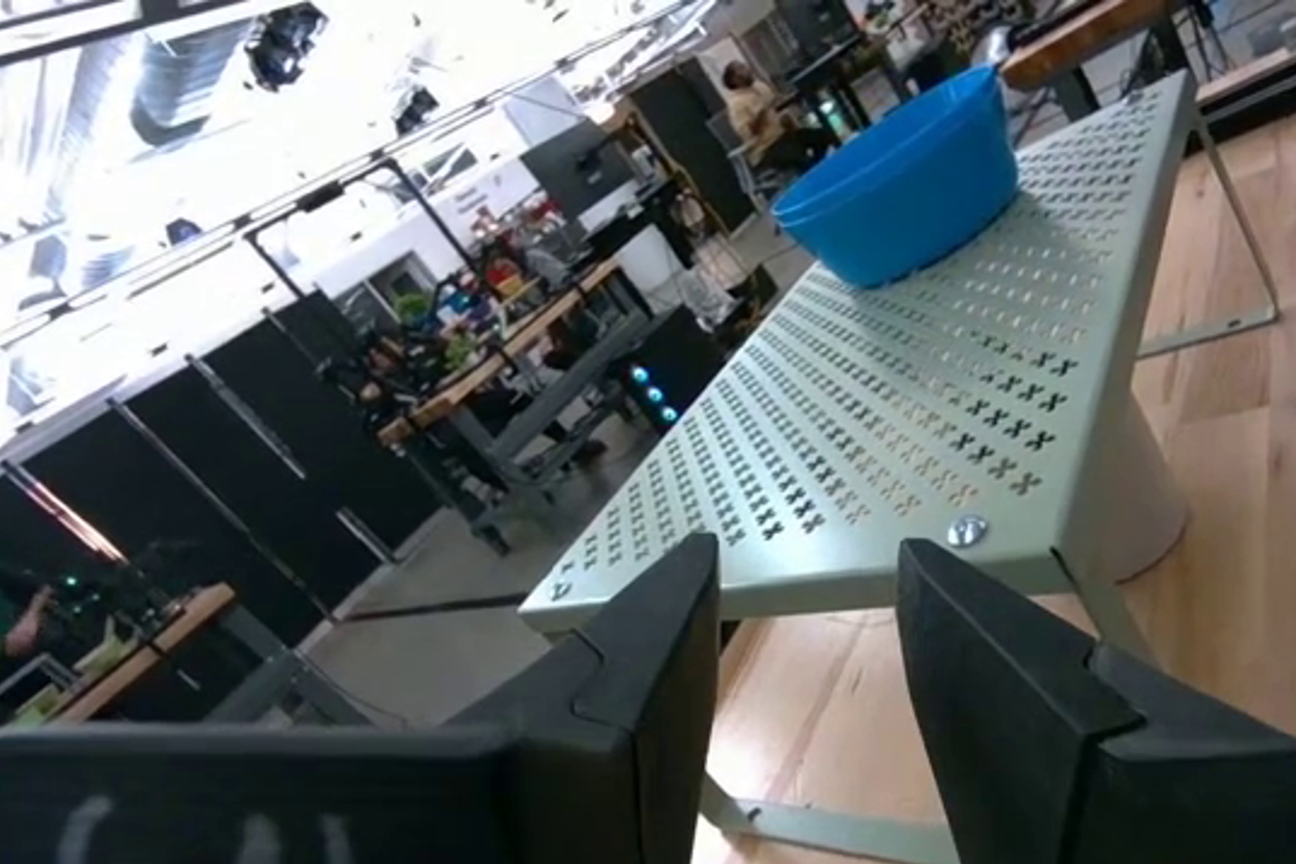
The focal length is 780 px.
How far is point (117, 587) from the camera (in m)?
2.28
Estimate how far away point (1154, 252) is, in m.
0.25
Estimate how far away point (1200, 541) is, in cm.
31.7
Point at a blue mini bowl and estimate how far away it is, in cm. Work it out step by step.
Location: (903, 179)
Edge pixels: (812, 254), (1007, 124)
Apparent size = √((1007 − 812)² + (254 − 124)²) = 234 px
True size ≈ 10.3 cm
Distance = focal length × true size / apparent size = 780 × 10.3 / 234 = 34.3 cm
